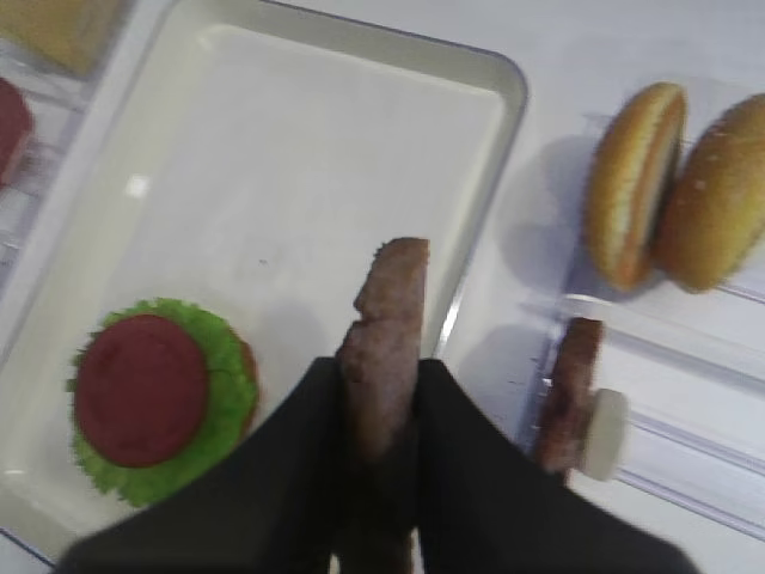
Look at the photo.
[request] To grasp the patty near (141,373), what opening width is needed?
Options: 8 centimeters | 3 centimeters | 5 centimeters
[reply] 8 centimeters
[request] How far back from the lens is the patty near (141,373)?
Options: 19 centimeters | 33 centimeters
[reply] 33 centimeters
